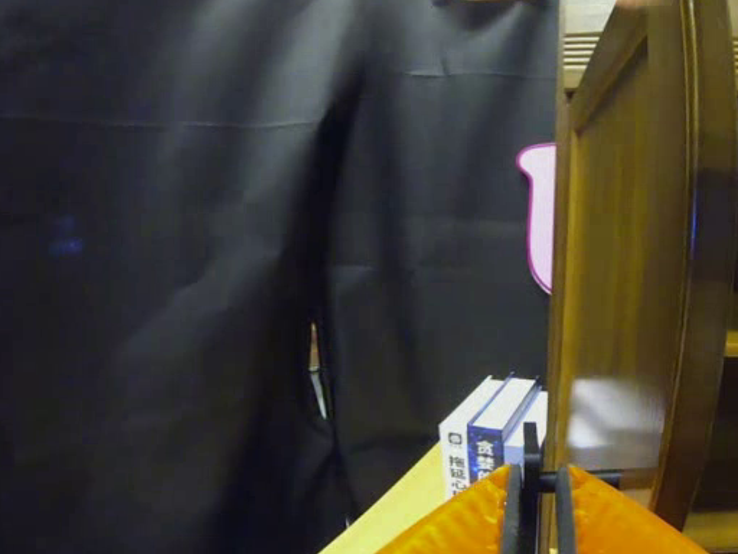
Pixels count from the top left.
Estimate depth: the spot at pixel (531, 260). (Unit: m) Leave out the unit. 0.693
depth of the spot at pixel (483, 370)
(Unit: m) Leave out the unit. 0.750
Quick one: depth of the spot at pixel (463, 463), in m? Leave out the unit. 0.420
quick q: the spot at pixel (369, 95) under 0.3 m from the cam? Return a boolean. false
Distance of the spot at pixel (523, 95) from the lens, in m? Leave out the unit. 0.654
How far back from the lens is the spot at pixel (498, 144), in m? Leave out the unit. 0.686
Calculate the distance from the spot at pixel (498, 144) to the spot at pixel (523, 95). (Unit: m) Leave out the unit. 0.102
